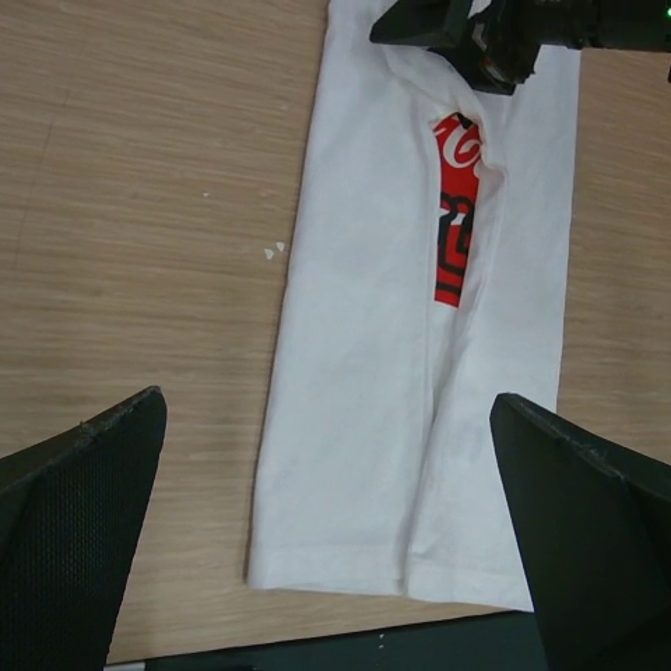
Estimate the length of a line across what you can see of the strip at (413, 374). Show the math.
True span ≈ 40.5 cm
Opposite edges: (387, 594), (451, 68)
Apparent span = √((451 − 387)² + (594 − 68)²) = 530 px
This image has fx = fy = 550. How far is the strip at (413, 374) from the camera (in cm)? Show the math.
Distance = focal length × true span / apparent span = 550 × 40.5 / 530 = 42.0 cm
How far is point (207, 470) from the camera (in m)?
0.354
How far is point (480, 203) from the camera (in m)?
0.464
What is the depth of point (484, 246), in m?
0.457
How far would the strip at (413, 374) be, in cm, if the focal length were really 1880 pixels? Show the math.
Distance = focal length × true span / apparent span = 1880 × 40.5 / 530 = 143.7 cm
